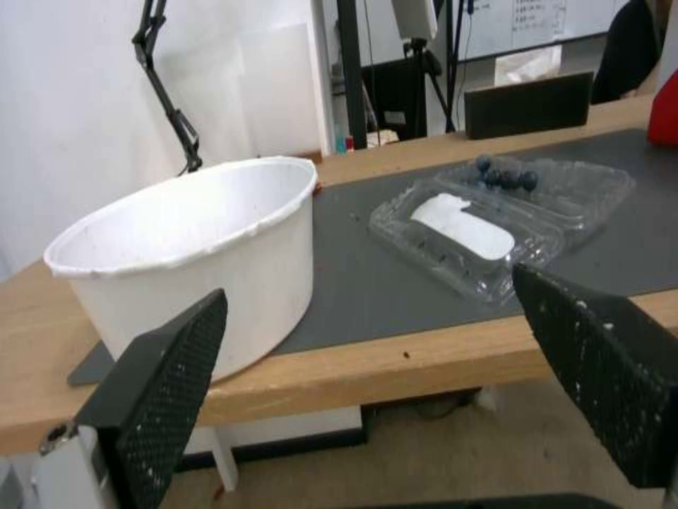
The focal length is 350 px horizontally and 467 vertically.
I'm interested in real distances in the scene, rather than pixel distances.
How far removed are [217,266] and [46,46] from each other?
895 millimetres

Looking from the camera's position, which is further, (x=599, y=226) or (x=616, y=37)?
(x=616, y=37)

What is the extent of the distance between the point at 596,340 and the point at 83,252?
0.36 meters

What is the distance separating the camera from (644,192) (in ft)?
1.29

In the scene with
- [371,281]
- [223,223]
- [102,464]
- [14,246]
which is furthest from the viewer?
[14,246]

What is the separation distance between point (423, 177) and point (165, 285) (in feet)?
1.53

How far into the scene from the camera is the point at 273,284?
0.26 metres

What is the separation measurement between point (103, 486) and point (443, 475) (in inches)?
44.93

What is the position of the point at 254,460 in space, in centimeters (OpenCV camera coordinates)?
(-29.1, 52.7, 117.9)

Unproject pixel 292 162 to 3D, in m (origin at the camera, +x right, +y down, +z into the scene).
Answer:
(-0.052, -0.078, 0.378)

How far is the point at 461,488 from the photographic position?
996mm

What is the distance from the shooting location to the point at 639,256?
29.9 centimetres

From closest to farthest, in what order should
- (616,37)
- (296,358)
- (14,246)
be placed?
(296,358), (14,246), (616,37)

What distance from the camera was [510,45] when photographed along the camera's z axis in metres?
2.37

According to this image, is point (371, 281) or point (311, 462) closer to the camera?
point (371, 281)

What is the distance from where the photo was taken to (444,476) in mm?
1033

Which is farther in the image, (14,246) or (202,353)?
(14,246)

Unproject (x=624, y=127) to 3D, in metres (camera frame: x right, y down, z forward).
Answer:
(0.527, -0.179, 0.625)

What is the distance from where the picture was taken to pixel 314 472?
111.3 centimetres

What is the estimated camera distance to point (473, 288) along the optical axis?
0.30m

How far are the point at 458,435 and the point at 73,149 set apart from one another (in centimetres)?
127.9

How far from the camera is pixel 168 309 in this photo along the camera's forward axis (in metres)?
0.23

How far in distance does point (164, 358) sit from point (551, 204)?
438mm
